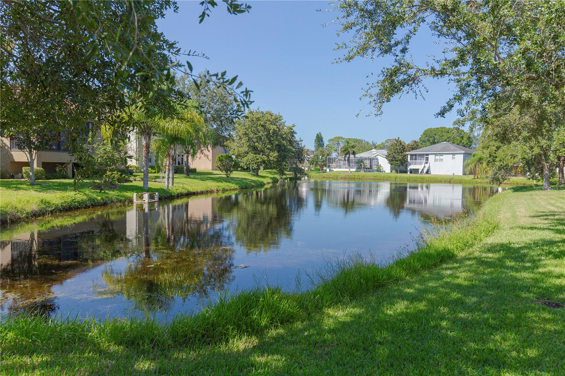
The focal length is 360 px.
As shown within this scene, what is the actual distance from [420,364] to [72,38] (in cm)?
555

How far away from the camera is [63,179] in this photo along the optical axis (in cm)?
2720

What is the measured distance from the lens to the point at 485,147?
3516 cm

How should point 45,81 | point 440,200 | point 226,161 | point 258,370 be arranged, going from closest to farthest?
point 258,370
point 45,81
point 440,200
point 226,161

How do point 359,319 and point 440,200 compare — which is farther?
point 440,200

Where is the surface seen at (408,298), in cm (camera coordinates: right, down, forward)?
(203, 179, 583)

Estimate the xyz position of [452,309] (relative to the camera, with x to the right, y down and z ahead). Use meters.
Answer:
(2.45, 1.75, 5.19)

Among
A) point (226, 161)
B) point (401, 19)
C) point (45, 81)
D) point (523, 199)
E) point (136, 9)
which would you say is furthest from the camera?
point (226, 161)

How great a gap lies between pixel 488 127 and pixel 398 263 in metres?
10.6

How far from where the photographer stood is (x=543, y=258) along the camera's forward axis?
7789 mm

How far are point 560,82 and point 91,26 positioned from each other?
9545 mm

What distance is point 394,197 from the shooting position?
33.1 metres

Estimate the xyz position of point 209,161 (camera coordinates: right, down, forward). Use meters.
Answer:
(-12.19, -4.52, 60.22)

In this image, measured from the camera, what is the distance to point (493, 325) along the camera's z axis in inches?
181

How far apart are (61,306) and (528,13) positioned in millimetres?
12245

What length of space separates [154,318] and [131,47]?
358 centimetres

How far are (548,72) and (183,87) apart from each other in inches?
1419

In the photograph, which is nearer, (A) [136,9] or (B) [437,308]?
(A) [136,9]

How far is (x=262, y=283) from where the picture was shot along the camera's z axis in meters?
8.41

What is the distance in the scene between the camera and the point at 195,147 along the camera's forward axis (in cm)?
2819

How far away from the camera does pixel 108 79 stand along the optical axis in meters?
4.89

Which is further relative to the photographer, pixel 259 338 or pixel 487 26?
pixel 487 26

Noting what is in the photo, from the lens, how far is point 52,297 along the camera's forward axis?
23.9 ft
